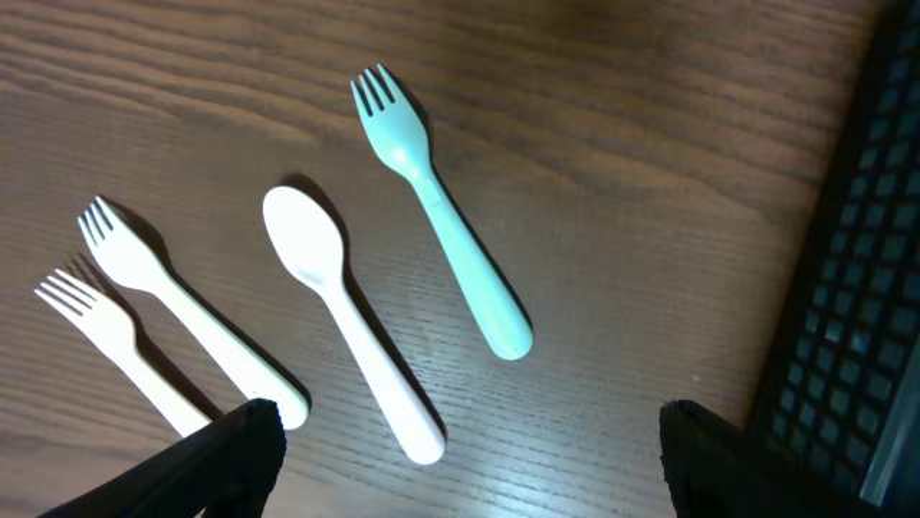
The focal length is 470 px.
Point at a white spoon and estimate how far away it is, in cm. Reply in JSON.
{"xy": [302, 228], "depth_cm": 23.1}
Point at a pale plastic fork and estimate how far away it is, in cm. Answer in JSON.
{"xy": [391, 121], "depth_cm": 22.2}
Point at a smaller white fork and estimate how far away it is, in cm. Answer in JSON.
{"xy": [88, 308], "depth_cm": 24.8}
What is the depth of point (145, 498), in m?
0.060
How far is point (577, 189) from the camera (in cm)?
22.9
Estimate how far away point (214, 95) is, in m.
0.234
